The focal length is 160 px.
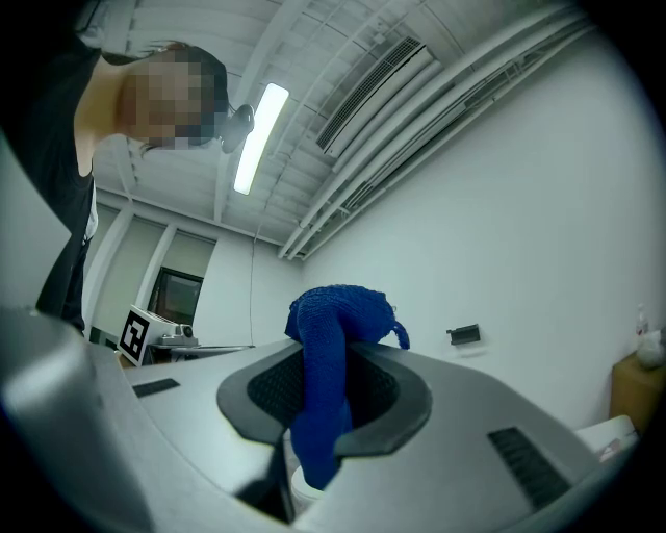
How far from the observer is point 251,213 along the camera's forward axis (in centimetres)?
227.6

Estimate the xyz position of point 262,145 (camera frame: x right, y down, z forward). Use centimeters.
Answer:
(-60.7, -105.5, 114.3)

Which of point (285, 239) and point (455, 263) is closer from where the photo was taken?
point (455, 263)

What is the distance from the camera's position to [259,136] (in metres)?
1.070

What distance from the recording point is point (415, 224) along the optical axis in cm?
121.8

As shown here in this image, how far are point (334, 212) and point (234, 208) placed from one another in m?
1.563

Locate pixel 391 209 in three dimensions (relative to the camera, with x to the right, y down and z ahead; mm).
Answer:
(616, -543, 1484)

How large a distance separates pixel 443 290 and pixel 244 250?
2.683 meters

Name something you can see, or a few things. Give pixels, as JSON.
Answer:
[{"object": "cloth", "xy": [335, 345]}]

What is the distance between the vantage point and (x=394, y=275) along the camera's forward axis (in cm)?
127.3

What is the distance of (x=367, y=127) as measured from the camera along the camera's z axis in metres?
1.086

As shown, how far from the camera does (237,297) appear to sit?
2.060 metres

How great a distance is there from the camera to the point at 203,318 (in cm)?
166.1

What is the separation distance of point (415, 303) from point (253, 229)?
2534 mm

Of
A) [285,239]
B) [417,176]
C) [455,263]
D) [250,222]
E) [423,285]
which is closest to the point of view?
[455,263]

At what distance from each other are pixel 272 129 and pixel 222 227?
1920mm

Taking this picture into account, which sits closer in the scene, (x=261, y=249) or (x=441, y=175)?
(x=441, y=175)

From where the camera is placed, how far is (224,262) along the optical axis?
2.125 metres
